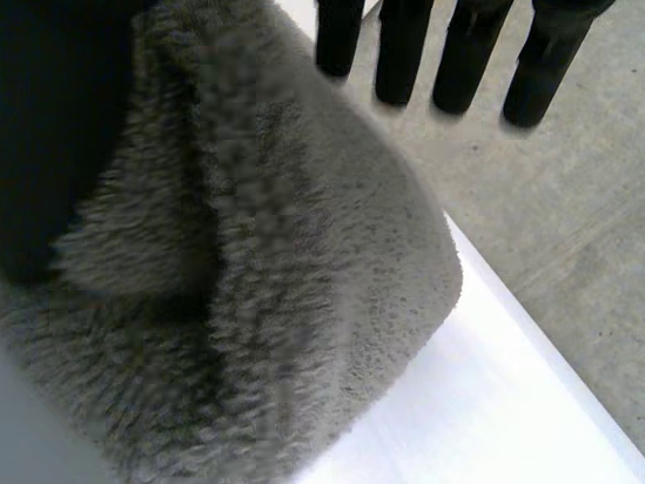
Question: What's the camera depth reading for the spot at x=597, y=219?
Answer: 24.3in

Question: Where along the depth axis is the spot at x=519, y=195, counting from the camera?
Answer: 26.8in

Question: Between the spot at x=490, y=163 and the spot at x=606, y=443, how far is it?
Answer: 16.4in

